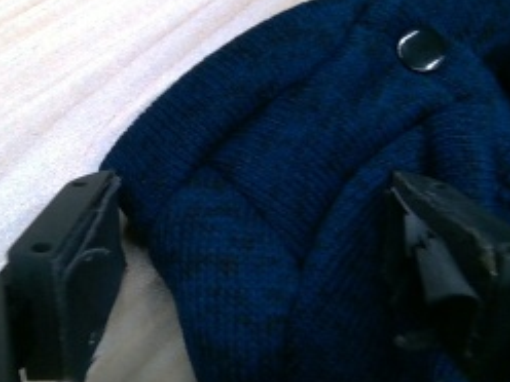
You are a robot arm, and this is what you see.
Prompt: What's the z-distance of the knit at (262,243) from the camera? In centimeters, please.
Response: 8.3 centimeters.

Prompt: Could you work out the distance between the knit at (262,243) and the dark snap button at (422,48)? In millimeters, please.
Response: 61 millimeters.

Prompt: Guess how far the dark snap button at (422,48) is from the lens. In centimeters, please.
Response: 10.3 centimeters.

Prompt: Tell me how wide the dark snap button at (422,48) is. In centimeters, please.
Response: 1.1 centimeters.

